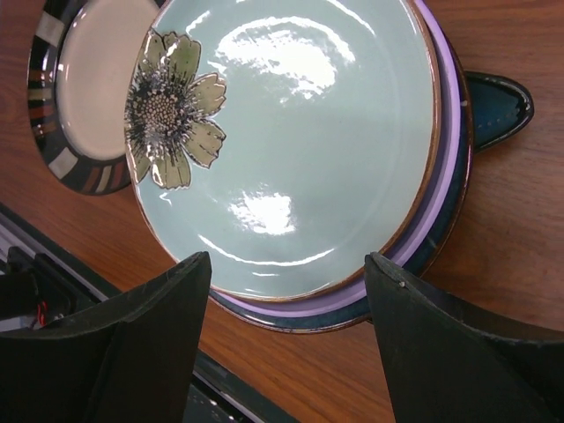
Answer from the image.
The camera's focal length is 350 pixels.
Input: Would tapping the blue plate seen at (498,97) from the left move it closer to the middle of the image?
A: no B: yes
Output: A: no
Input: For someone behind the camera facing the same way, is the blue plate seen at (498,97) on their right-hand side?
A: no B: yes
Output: B: yes
